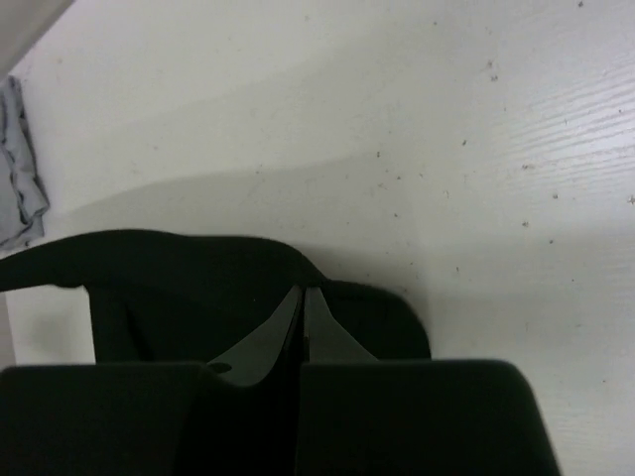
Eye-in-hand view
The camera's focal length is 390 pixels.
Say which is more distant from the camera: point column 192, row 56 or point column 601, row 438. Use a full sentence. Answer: Comparing point column 192, row 56 with point column 601, row 438, the object at greater depth is point column 192, row 56.
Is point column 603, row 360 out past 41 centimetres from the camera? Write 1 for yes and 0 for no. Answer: 0
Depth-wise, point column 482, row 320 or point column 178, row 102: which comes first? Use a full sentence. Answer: In the comparison between point column 482, row 320 and point column 178, row 102, the closer to the camera is point column 482, row 320.
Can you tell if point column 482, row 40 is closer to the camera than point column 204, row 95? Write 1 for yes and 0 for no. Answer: 1
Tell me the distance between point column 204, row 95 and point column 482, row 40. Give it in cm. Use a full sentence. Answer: In the real scene, point column 204, row 95 and point column 482, row 40 are separated by 22.3 centimetres, point to point.
